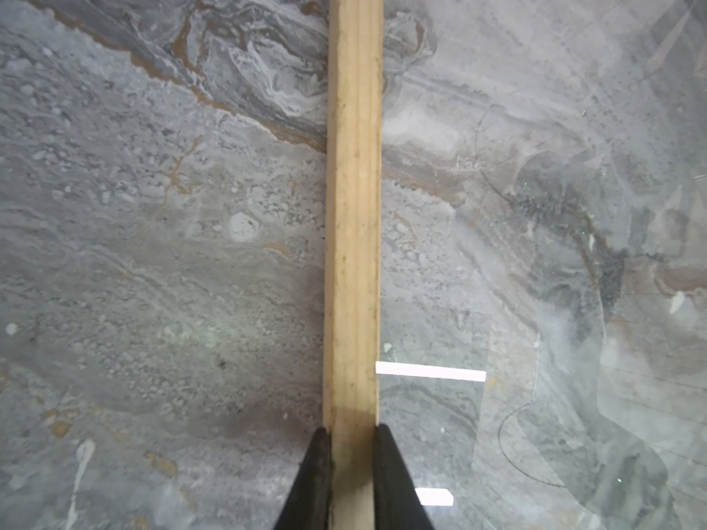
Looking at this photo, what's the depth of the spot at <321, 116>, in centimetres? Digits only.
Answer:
11.7
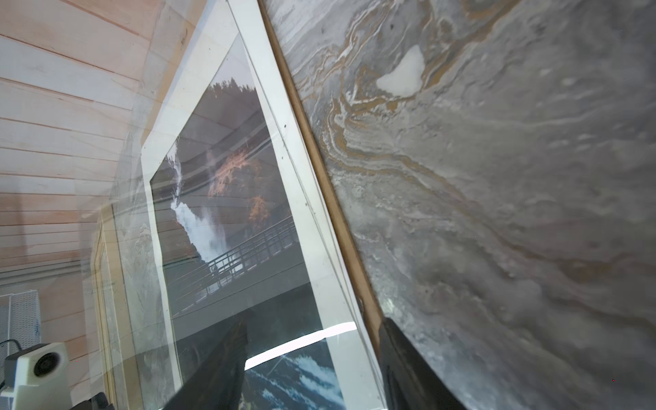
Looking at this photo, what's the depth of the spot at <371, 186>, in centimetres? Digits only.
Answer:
11.5
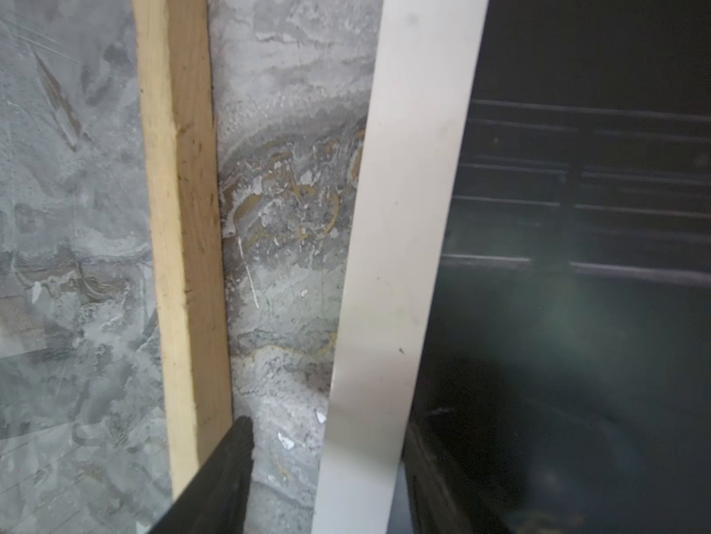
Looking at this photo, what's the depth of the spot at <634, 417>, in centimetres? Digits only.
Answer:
8.4
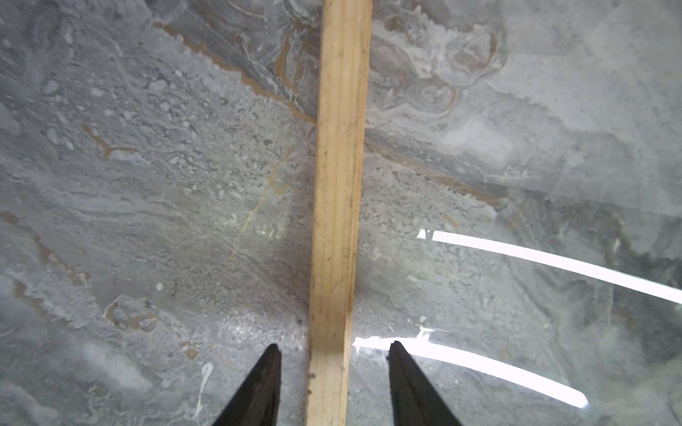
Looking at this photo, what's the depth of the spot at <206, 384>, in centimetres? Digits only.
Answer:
11.6
